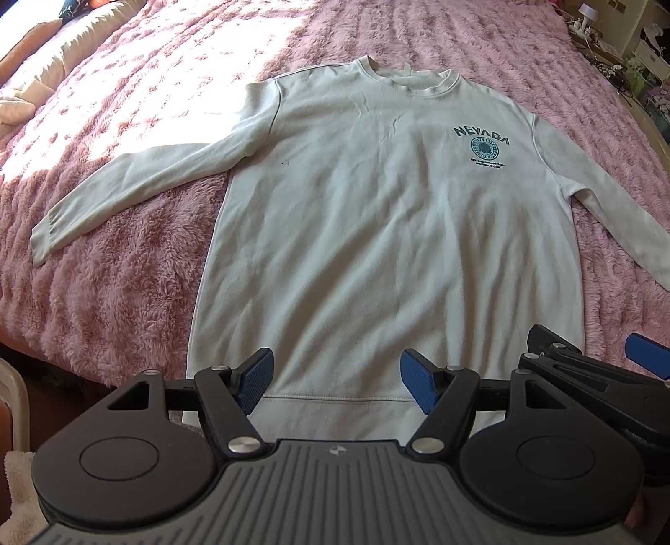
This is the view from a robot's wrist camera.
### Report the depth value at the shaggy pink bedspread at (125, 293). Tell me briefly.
0.320 m from the camera.

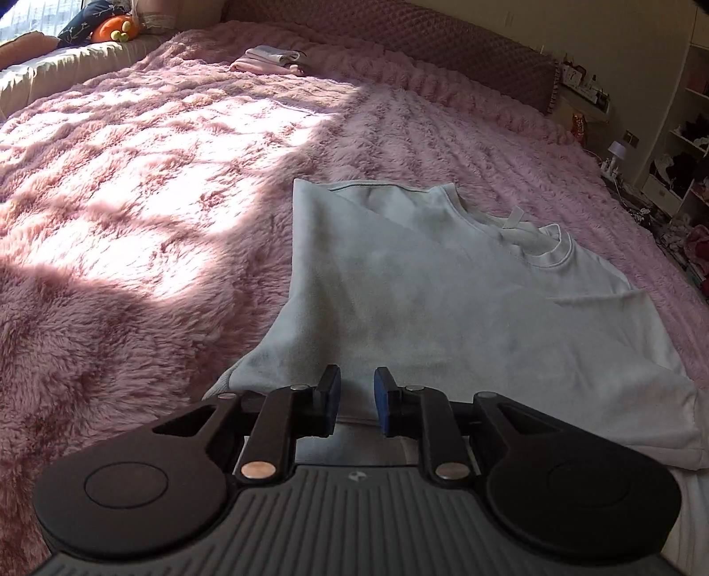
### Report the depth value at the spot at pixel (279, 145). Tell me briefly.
0.393 m from the camera.

